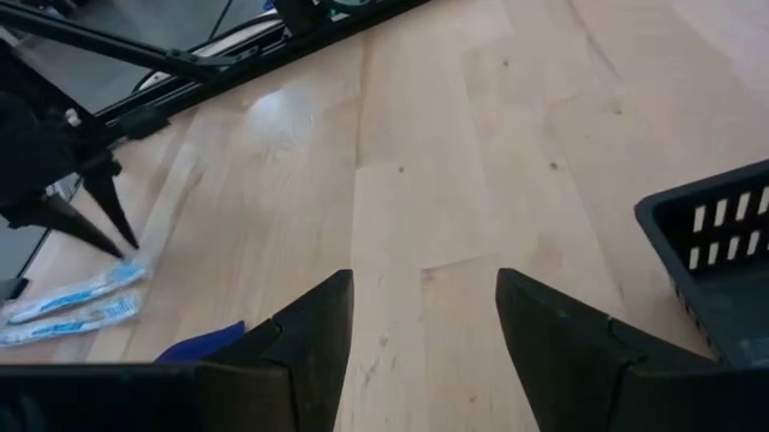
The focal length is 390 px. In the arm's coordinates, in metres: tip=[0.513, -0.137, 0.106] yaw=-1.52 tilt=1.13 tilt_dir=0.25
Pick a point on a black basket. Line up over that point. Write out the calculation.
Black basket: at (721, 259)
Where the gripper would land: (492, 390)
Offset right in the picture ≈ 0.102 m
Offset up in the picture ≈ 0.033 m
Picture right, in the arm's axes = (cos(yaw), sin(yaw)) = (cos(-1.52), sin(-1.52)) = (0.051, -0.999)
Picture up, in the arm's axes = (-sin(yaw), cos(yaw)) = (0.999, 0.051)
Move = offset right · picture right + offset up · picture up = 0.102 · (0.051, -0.999) + 0.033 · (0.999, 0.051) = (0.038, -0.100) m
Goal = tip + move = (0.513, -0.137) + (0.038, -0.100) = (0.551, -0.237) m
Distance to move = √(0.038² + (-0.100)²) = 0.107 m
Already lined up (within 0.02 m)? 0.107 ≥ 0.02, so no
